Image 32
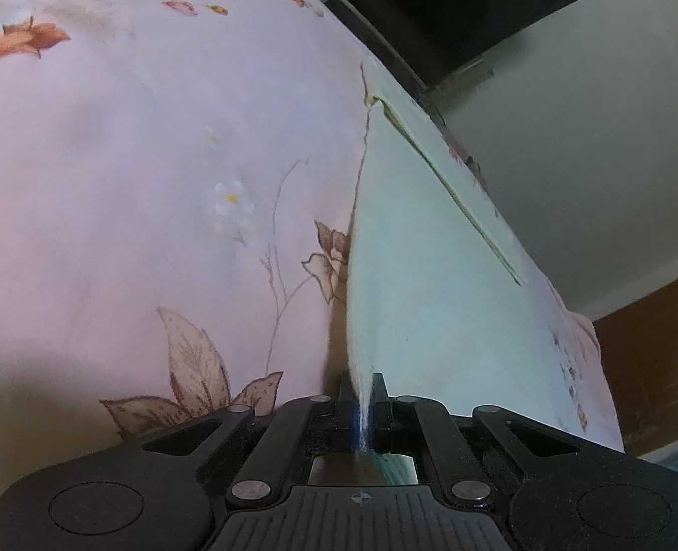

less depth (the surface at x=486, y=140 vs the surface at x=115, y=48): The surface at x=115, y=48.
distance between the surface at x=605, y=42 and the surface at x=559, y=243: 3.2 ft.
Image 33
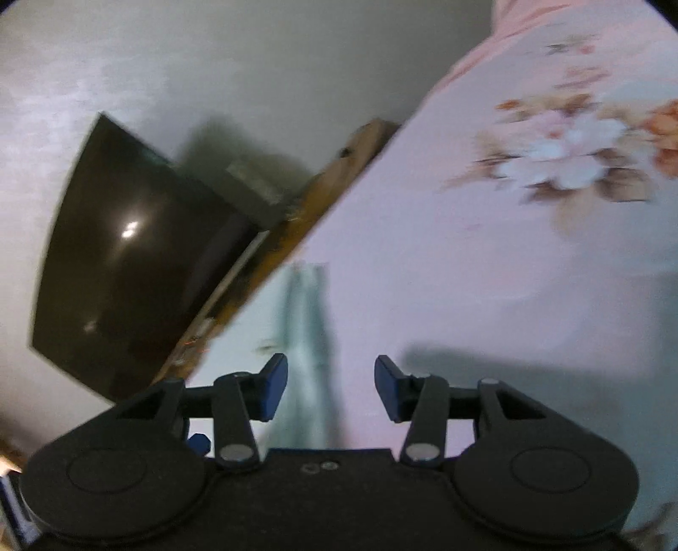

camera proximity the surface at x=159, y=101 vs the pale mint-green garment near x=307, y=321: The pale mint-green garment near x=307, y=321.
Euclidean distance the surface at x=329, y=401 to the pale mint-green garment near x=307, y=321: 0.4 ft.
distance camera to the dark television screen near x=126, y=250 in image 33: 2.8 ft.
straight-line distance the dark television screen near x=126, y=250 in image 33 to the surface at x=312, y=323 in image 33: 2.9 ft.
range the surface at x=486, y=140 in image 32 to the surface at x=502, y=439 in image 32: 4.7 ft.
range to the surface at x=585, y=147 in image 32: 4.0 ft.
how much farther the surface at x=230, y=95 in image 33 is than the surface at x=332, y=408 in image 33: 2.3 ft.
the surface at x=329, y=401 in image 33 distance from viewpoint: 0.7 ft.
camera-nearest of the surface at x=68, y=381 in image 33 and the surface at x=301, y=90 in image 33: The surface at x=301, y=90 in image 33.
